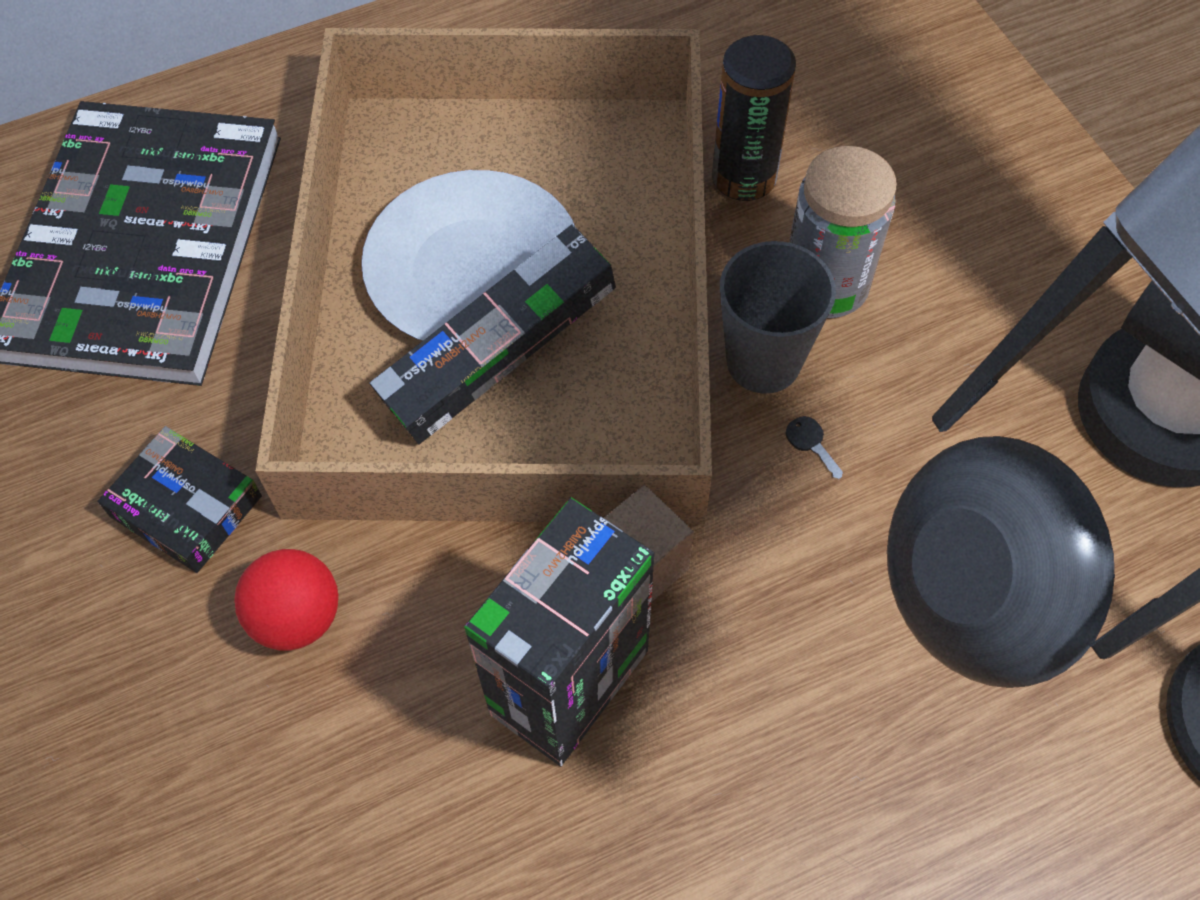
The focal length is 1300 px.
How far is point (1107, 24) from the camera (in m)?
1.99
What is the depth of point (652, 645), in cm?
87.4
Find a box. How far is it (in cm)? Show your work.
Position in the image: (180, 499)
Endpoints: (130, 465), (232, 531)
Span in pixels = √((232 - 130)² + (531 - 465)²) = 121 px
Real span ≈ 8.6 cm
Distance = focal length × real span / span in pixels = 1300 × 8.6 / 121 = 92.4 cm
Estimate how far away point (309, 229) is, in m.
0.97
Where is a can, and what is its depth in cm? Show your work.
Position in the image: (752, 116)
Endpoints: (718, 112), (785, 123)
Span in pixels = √((785 - 718)² + (123 - 112)²) = 68 px
Real span ≈ 5.1 cm
Distance = focal length × real span / span in pixels = 1300 × 5.1 / 68 = 97.5 cm
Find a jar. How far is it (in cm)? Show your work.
Position in the image: (846, 218)
Endpoints: (794, 217), (883, 243)
Span in pixels = √((883 - 794)² + (243 - 217)²) = 93 px
Real span ≈ 6.5 cm
Distance = focal length × real span / span in pixels = 1300 × 6.5 / 93 = 90.9 cm
